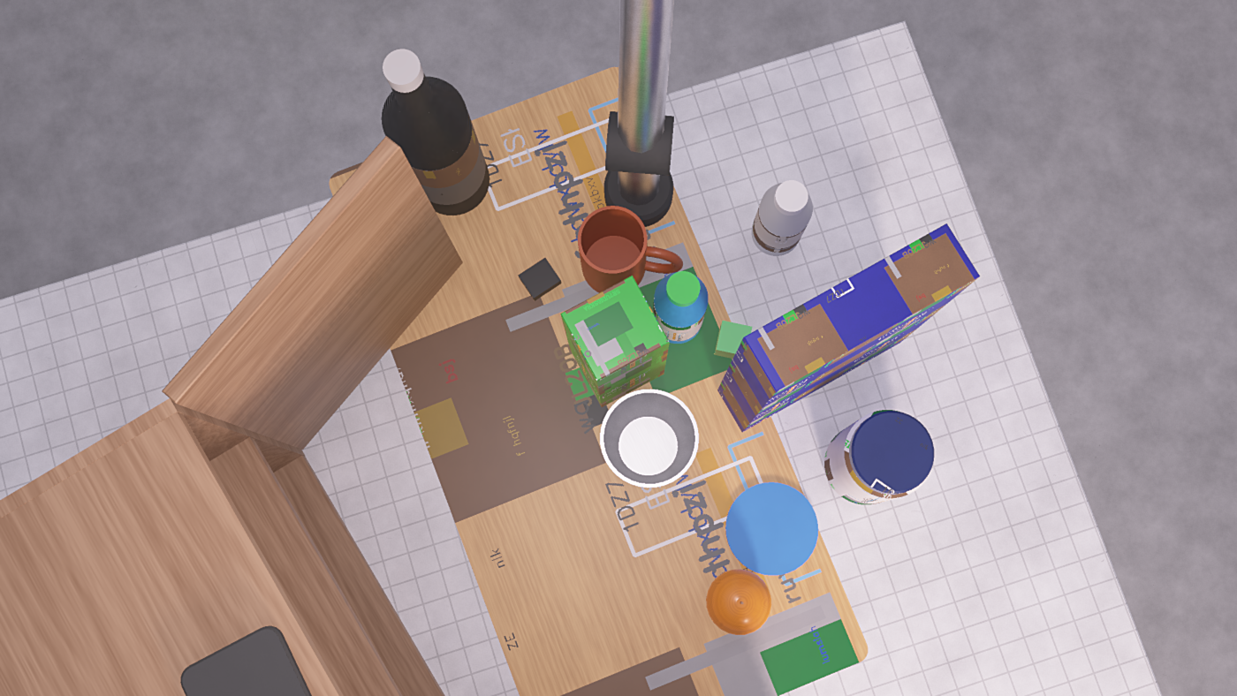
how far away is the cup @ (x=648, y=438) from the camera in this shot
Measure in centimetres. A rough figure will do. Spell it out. One hundred twenty-six centimetres
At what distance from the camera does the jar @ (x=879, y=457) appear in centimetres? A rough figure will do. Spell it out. One hundred twelve centimetres
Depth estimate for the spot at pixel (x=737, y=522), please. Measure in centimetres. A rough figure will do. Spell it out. One hundred twenty-five centimetres
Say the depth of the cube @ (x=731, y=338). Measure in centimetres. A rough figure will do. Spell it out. One hundred twenty-five centimetres
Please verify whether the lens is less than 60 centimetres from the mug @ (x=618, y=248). No
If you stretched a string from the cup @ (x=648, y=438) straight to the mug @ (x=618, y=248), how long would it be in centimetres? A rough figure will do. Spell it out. Twenty centimetres
